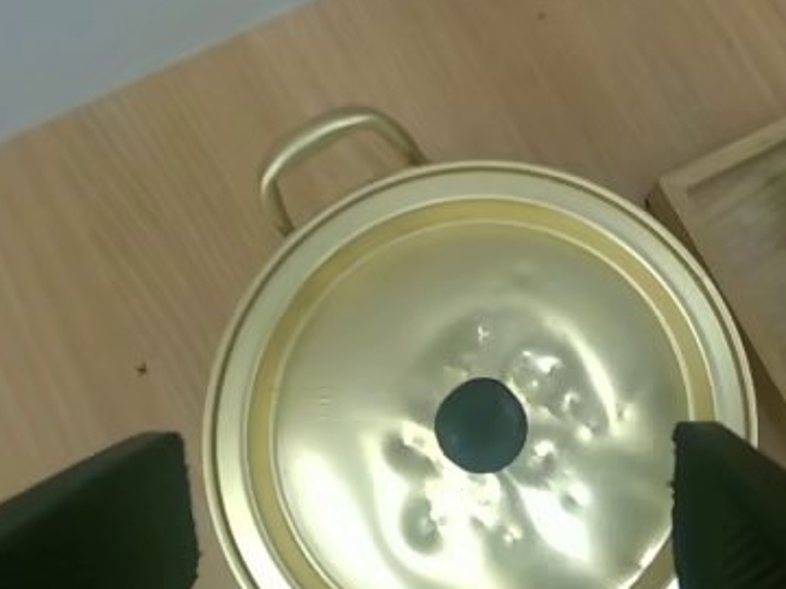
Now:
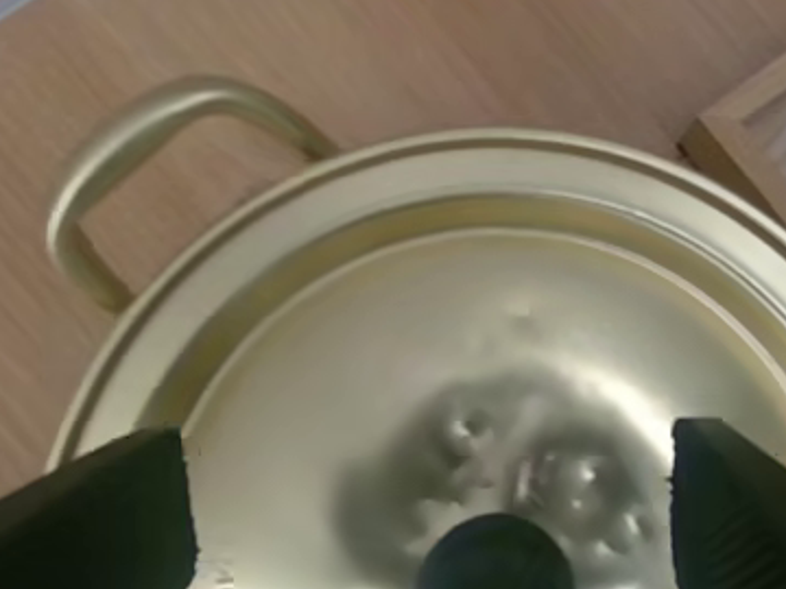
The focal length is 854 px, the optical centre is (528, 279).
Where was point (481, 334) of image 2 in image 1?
[496, 282]
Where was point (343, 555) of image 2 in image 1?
[396, 392]
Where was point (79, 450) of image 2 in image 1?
[255, 309]
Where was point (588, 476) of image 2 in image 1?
[546, 370]
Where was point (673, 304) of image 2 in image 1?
[612, 283]
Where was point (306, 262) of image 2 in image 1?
[401, 224]
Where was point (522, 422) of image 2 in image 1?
[512, 333]
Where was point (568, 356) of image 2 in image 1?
[546, 302]
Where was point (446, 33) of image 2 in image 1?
[501, 102]
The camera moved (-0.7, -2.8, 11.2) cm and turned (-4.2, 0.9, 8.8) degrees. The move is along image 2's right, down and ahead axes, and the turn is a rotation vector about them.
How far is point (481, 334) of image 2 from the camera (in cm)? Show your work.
In image 1: (496, 282)
Lens distortion: small
With the camera's turn undone = (496, 282) rotated by (4.2, -0.9, -8.8) degrees = (479, 225)
Disparity in y = 225 - 334 = -109 px
Pixels from centre = 225 - 279 = -54 px
Depth = (focal length * move down - pixels from centre * move ahead) / disparity = (854 * (-2.8) - (-54) * 11.2) / (-109) = (-2391.2 - (-604.8)) / (-109) = -1786.4 / (-109) = 16.4 cm
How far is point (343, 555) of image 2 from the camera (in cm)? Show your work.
In image 1: (396, 392)
Lens distortion: small
With the camera's turn undone = (396, 392) rotated by (4.2, -0.9, -8.8) degrees = (397, 349)
Disparity in y = 349 - 555 = -206 px
Pixels from centre = 349 - 279 = 70 px
Depth = (focal length * move down - pixels from centre * move ahead) / disparity = (854 * (-2.8) - 70 * 11.2) / (-206) = (-2391.2 - 784) / (-206) = -3175.2 / (-206) = 15.4 cm
